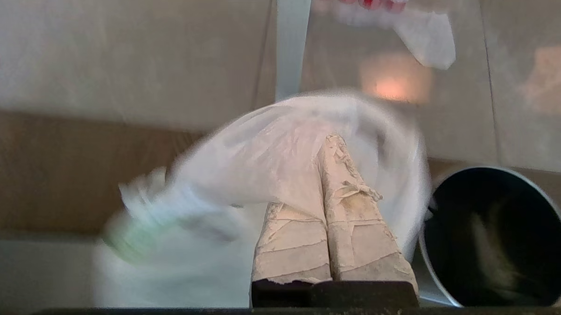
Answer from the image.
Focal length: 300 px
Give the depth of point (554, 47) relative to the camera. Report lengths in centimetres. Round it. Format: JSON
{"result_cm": 84}
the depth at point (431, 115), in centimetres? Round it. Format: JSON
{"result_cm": 75}
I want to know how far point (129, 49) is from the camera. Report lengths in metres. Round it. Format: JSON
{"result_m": 0.78}
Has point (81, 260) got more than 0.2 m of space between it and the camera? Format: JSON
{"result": true}
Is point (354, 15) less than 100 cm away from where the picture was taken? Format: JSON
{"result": true}
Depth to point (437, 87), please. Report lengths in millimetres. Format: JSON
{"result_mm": 775}
